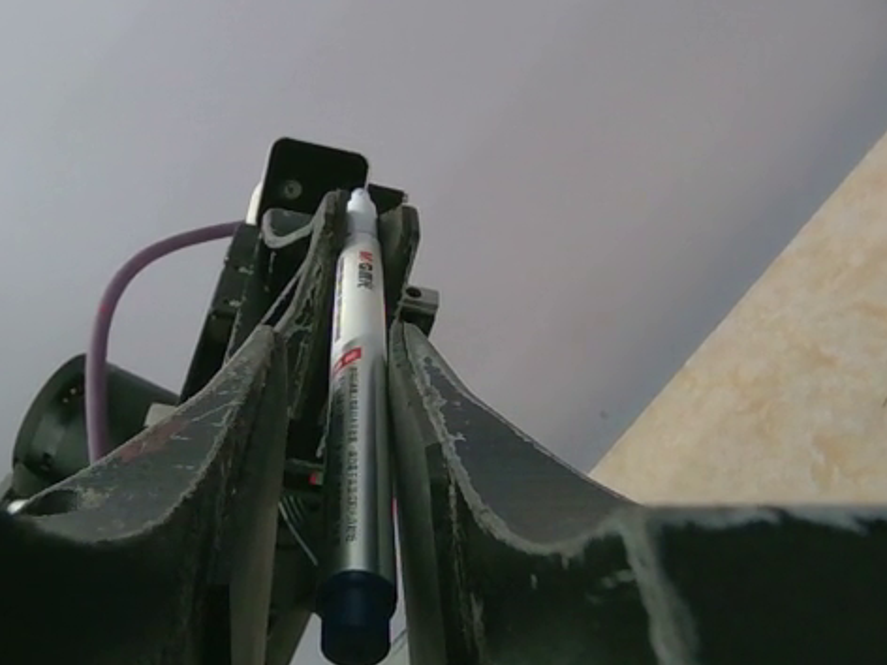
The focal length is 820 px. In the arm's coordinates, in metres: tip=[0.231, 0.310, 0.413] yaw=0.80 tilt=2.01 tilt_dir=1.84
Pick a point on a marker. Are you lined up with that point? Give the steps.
Marker: pixel (357, 596)
Going straight down, the gripper lands at: (339, 339)
Gap right in the image: about -0.005 m (measured in the arm's xy plane; from this camera angle, the point appears right of the landing spot)
Gap up in the image: about -0.061 m
Image right, in the arm's axes = (cos(yaw), sin(yaw)) = (cos(0.80), sin(0.80)) = (0.697, 0.717)
Image up, in the arm's axes = (-sin(yaw), cos(yaw)) = (-0.717, 0.697)
Move = gap right * image right + gap up * image up = -0.005 * (0.697, 0.717) + (-0.061) * (-0.717, 0.697) = (0.040, -0.046) m
Goal = tip + move = (0.231, 0.310) + (0.040, -0.046) = (0.271, 0.264) m
Distance to move = sqrt(0.040^2 + (-0.046)^2) = 0.061 m
Lined up (within 0.02 m)? 0.061 >= 0.02, so no
